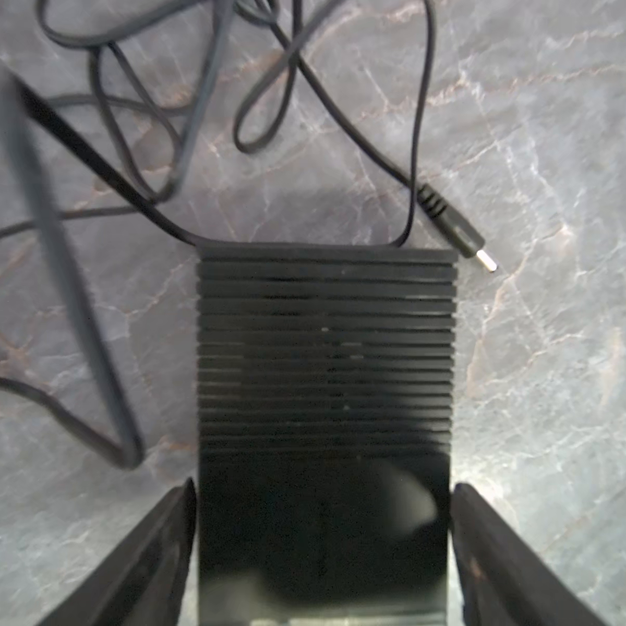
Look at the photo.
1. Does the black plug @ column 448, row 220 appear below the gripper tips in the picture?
no
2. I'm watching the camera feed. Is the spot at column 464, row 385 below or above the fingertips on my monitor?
above
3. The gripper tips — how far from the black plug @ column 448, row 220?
8.8 centimetres
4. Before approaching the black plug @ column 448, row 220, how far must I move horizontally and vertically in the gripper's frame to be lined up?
4.3 centimetres to the right and 6.1 centimetres up
